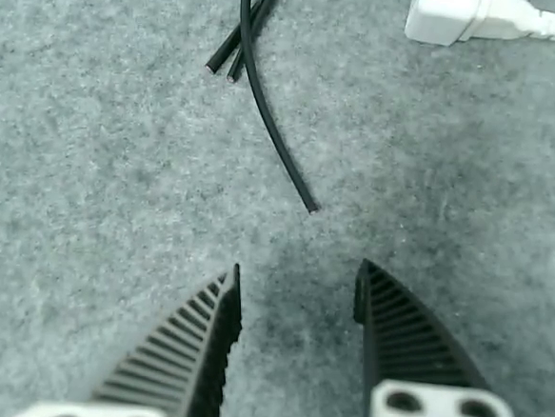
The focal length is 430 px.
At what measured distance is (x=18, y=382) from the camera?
0.498 feet

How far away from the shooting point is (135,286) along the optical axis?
0.517 feet

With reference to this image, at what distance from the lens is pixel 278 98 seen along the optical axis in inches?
6.85

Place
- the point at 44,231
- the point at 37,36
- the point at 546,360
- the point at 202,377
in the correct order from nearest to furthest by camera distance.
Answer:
the point at 202,377, the point at 546,360, the point at 44,231, the point at 37,36

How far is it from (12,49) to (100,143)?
6.7cm

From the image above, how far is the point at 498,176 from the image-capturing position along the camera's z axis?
15.7cm

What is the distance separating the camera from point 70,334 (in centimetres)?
15.5

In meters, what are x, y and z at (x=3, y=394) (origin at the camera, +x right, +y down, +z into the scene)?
(-0.095, 0.065, 0.151)

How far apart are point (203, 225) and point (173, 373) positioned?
81 mm

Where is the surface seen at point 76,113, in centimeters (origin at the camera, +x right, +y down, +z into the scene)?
(-8.4, -3.9, 18.0)

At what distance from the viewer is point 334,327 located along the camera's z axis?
14.8 cm

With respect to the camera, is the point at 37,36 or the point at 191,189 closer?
the point at 191,189

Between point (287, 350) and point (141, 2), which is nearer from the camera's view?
point (287, 350)

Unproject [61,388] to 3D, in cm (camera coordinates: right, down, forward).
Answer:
(-7.4, 6.2, 15.0)

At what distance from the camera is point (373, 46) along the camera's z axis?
17.7 cm

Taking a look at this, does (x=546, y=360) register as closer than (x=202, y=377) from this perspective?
No

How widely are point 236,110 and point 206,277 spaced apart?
0.068m

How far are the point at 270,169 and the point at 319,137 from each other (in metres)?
0.023

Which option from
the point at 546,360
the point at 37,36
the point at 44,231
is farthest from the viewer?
the point at 37,36

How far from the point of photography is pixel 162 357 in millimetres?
90

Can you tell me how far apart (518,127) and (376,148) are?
54 millimetres

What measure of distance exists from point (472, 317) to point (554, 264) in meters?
0.034

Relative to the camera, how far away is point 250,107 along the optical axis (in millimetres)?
174
